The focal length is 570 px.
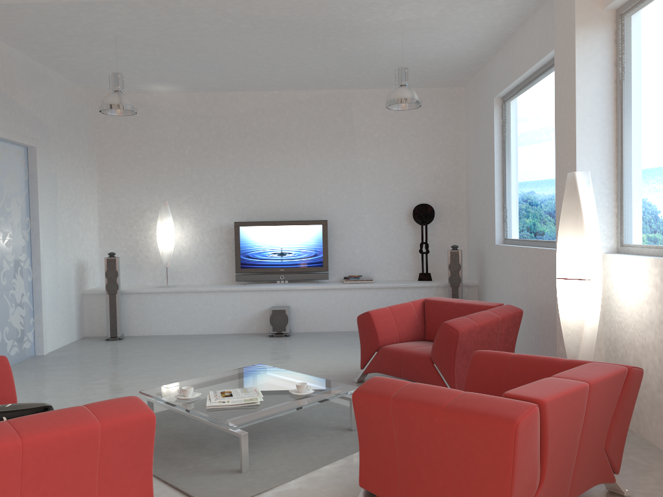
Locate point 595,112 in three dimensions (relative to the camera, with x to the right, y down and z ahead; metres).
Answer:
(1.96, -1.01, 4.27)

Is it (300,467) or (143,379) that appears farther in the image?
(143,379)

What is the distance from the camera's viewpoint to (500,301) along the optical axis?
22.8 feet

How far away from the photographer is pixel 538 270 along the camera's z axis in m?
5.66

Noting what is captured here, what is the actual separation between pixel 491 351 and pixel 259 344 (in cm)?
431

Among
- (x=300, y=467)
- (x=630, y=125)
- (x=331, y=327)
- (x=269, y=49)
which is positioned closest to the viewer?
(x=300, y=467)

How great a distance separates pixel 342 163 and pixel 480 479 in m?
6.65

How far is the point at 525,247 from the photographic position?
237 inches

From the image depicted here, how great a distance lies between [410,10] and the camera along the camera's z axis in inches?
216

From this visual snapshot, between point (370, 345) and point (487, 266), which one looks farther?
point (487, 266)

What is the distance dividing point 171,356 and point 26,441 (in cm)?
455

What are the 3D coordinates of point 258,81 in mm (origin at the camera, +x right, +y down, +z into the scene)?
(-1021, -2316, 7975)

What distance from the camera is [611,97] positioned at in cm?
427

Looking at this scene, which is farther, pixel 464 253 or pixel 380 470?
pixel 464 253

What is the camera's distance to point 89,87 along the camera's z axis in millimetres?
8097

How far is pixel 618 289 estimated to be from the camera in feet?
13.5

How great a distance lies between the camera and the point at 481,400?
233 cm

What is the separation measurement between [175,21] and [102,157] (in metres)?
3.56

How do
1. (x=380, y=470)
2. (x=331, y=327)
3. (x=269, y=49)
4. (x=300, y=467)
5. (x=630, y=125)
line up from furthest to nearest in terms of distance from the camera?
(x=331, y=327)
(x=269, y=49)
(x=630, y=125)
(x=300, y=467)
(x=380, y=470)

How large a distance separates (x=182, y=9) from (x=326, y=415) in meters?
3.87

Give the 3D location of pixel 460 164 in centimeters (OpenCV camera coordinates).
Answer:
(193, -125, 856)

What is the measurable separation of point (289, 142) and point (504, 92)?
3.22 meters

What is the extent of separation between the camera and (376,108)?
8.54 meters
